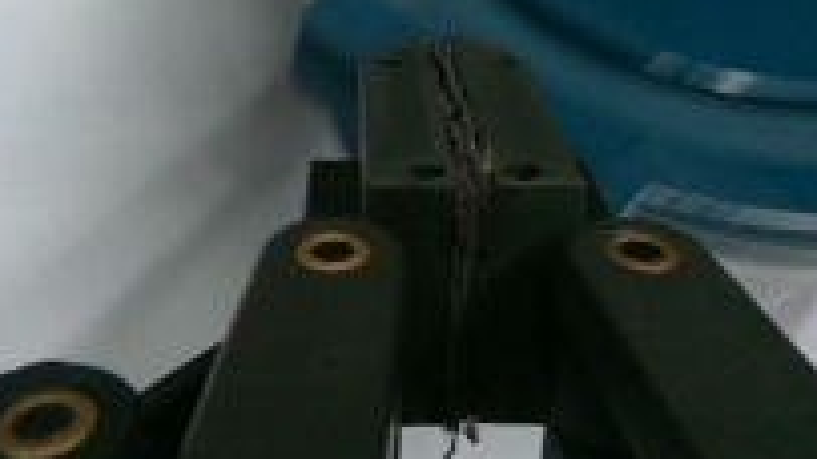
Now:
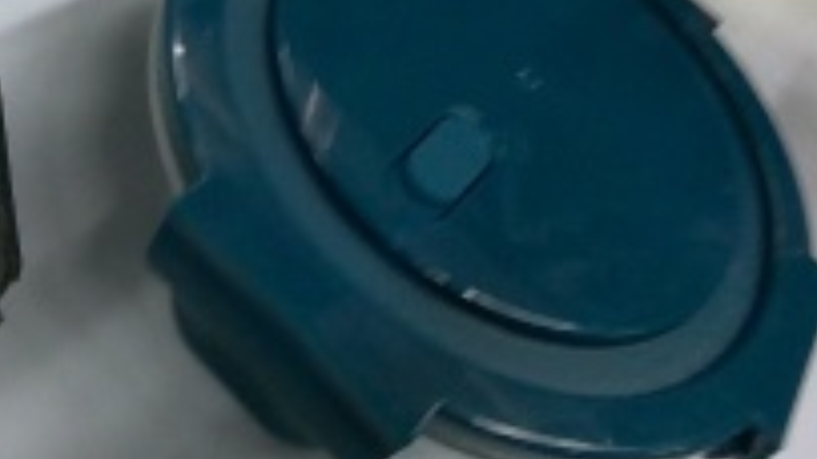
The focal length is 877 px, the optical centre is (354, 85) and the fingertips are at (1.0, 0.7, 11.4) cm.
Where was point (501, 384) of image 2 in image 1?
[735, 165]
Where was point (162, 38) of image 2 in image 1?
out of view
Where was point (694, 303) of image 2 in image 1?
out of view
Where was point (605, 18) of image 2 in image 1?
out of view
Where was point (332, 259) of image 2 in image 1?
[497, 46]
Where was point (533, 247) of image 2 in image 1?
[750, 5]
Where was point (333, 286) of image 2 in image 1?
[508, 77]
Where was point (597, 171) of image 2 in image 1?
out of view
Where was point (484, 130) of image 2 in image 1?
out of view
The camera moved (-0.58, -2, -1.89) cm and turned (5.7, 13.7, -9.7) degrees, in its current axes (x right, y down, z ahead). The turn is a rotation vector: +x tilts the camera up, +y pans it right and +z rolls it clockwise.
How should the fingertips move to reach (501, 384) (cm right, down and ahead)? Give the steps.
Match in image 1: (735, 165)
Lens distortion: small
Corrected for the turn = (735, 165) rotated by (-5.7, -13.7, 9.7) degrees = (486, 289)
Shift in y = 289 - 384 = -95 px
Pixels from centre = 289 - 85 = 204 px
Depth = (focal length × move down - pixels from centre × move ahead) / shift = (877 × (-2) - 204 × (-1.89)) / (-95) = (-1754 - (-385.56)) / (-95) = -1368.44 / (-95) = 14.4 cm
Right of the camera = (x - centre x) × depth / focal length = (501 - 354) × 14.4 / 877 = 2.4 cm
Down from the camera = (y - centre y) × depth / focal length = (384 - 85) × 14.4 / 877 = 4.9 cm
From the fingertips = (right, down, depth) - fingertips = (2.4, 4.9, 14.4) - (1.0, 0.7, 11.4) = (1.4, 4.2, 3.0) cm
Would the fingertips close on that exact spot? no
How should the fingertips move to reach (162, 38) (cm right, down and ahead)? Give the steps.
Match in image 1: out of view, so can't triangulate
Depth ≈ 15.1 cm
Right of the camera = (x - centre x) × depth / focal length = (162 - 354) × 15.1 / 877 = -3.3 cm
Down from the camera = (y - centre y) × depth / focal length = (38 - 85) × 15.1 / 877 = -0.8 cm
From the fingertips = (right, down, depth) - fingertips = (-3.3, -0.8, 15.1) - (1.0, 0.7, 11.4) = (-4.3, -1.5, 3.7) cm
Would the fingertips close on that exact spot? no
